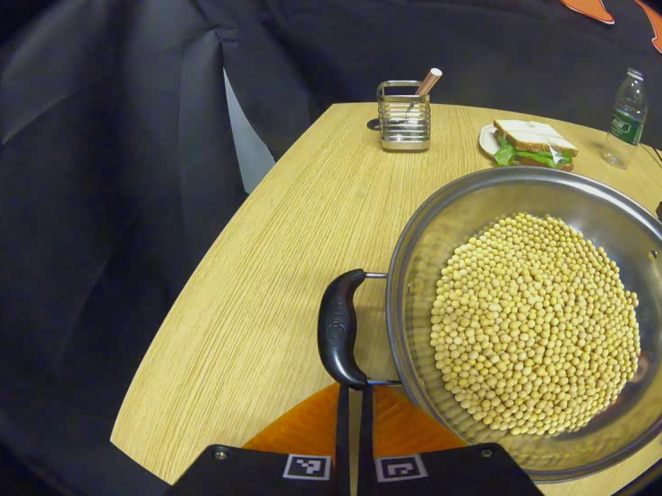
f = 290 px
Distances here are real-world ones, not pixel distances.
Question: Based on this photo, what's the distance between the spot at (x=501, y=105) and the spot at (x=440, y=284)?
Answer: About 0.66 metres

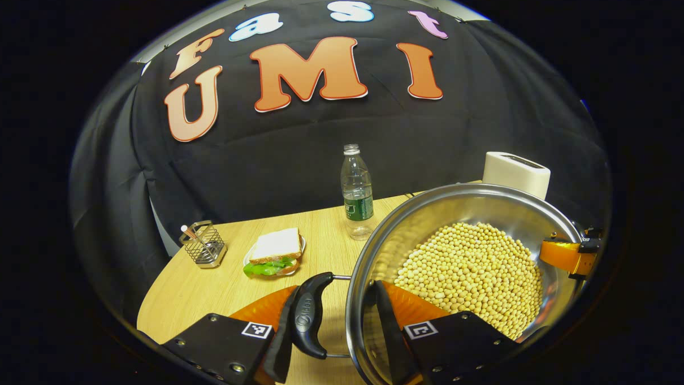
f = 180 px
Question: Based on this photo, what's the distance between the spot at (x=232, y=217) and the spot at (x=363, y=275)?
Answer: About 0.78 metres

